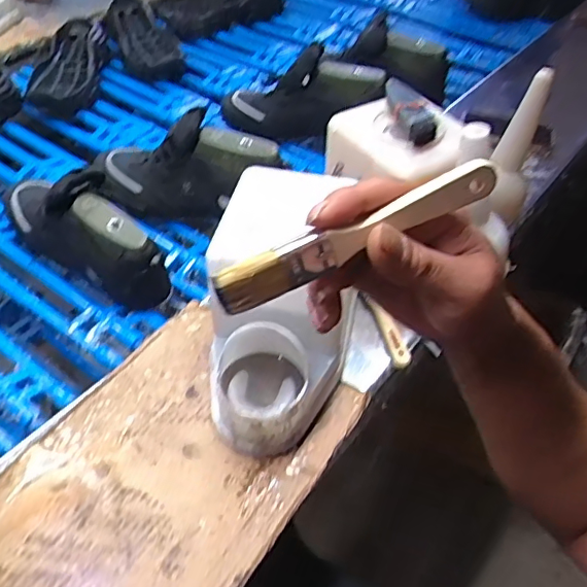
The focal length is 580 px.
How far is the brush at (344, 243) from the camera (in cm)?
30.2
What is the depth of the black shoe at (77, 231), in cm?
73.8
